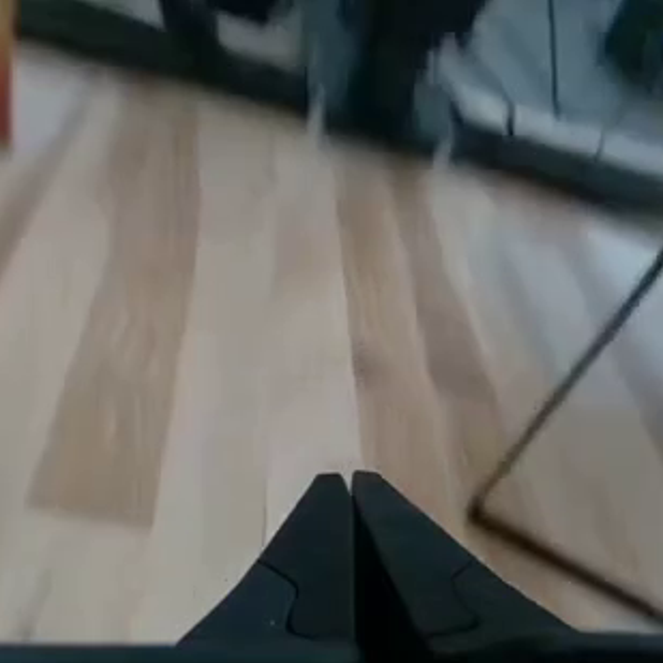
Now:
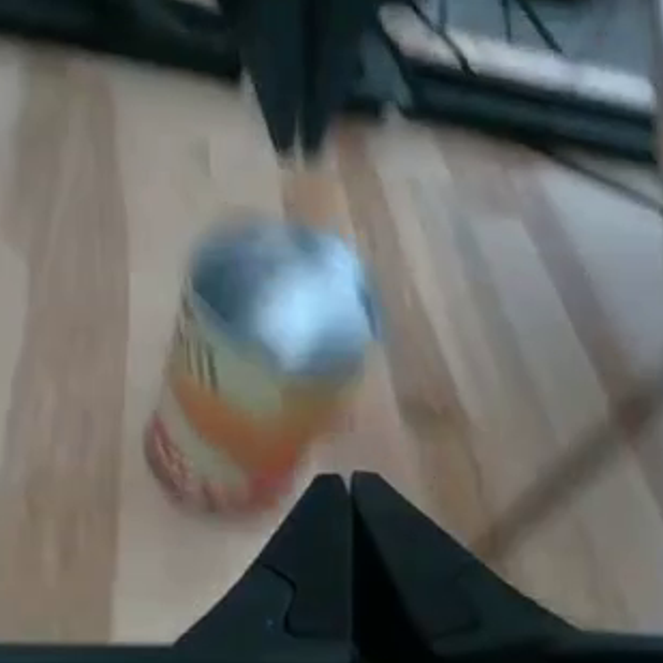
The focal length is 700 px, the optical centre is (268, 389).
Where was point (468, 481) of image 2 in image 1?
[490, 438]
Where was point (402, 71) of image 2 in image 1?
[454, 122]
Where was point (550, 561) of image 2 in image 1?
[564, 511]
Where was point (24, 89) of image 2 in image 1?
[124, 103]
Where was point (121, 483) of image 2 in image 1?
[175, 390]
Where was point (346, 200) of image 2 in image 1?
[395, 214]
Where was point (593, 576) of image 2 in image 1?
[605, 530]
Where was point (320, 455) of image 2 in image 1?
[354, 397]
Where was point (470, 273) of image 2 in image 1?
[506, 283]
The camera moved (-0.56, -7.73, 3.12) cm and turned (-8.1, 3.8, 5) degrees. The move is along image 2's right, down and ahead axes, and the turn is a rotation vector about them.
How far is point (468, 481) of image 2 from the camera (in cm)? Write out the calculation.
Match in image 1: (490, 438)
Lens distortion: small
Without the rotation = (490, 438) rotated by (8.1, -3.8, -5) degrees = (439, 322)
Shift in y = 322 − 481 = -159 px
Pixels from centre = 322 − 389 = -67 px
Depth = (focal length × move down − pixels from centre × move ahead) ÷ shift = (700 × (-7.73) − (-67) × 3.12) ÷ (-159) = (-5411 − (-209.04)) ÷ (-159) = -5201.96 ÷ (-159) = 32.7 cm
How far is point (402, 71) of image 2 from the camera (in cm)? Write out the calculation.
Match in image 1: (454, 122)
Lens distortion: small
Without the rotation = (454, 122) rotated by (8.1, -3.8, -5) degrees = (387, -8)
Shift in y = -8 − 71 = -79 px
Pixels from centre = -8 − 389 = -397 px
Depth = (focal length × move down − pixels from centre × move ahead) ÷ shift = (700 × (-7.73) − (-397) × 3.12) ÷ (-79) = (-5411 − (-1238.64)) ÷ (-79) = -4172.36 ÷ (-79) = 52.8 cm
